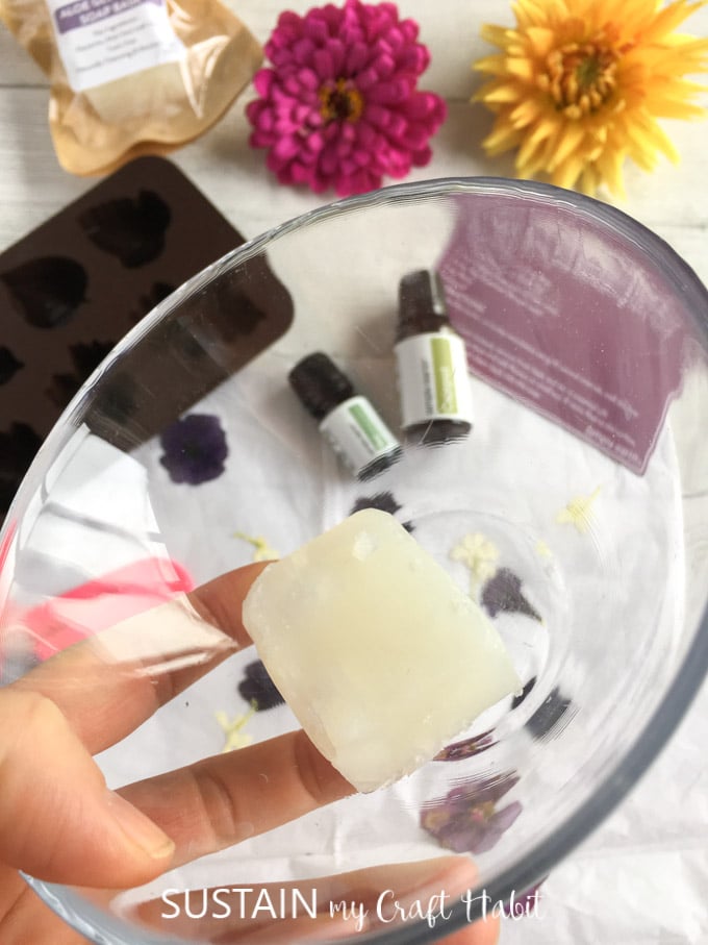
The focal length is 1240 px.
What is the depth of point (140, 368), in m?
0.439
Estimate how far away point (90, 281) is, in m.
0.550
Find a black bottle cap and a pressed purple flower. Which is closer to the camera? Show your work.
Black bottle cap: pixel (421, 303), depth ≈ 46.8 cm
Pressed purple flower: pixel (472, 815), depth ≈ 40.5 cm
Compare the depths: 40.5 < 46.8
Closer: pressed purple flower
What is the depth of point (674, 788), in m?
0.494
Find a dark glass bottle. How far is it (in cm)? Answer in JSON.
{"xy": [431, 363], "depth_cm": 47.5}
